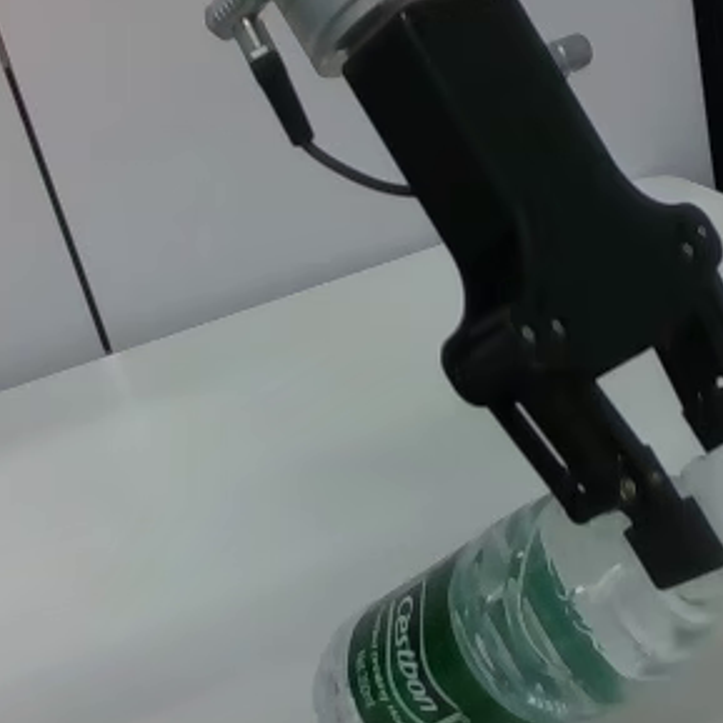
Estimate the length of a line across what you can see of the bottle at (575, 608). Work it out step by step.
True span: about 5.6 cm
Edges: (522, 511), (625, 700)
Span in the image = sqrt((625 - 522)^2 + (700 - 511)^2) = 215 px
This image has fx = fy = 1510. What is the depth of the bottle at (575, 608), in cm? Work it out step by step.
Depth = focal length * true span / span in the image = 1510 * 5.6 / 215 = 39.3 cm
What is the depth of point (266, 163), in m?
0.874
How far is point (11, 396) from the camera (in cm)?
84.7
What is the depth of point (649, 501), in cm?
35.2
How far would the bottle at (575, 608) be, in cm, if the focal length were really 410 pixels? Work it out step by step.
Depth = focal length * true span / span in the image = 410 * 5.6 / 215 = 10.7 cm
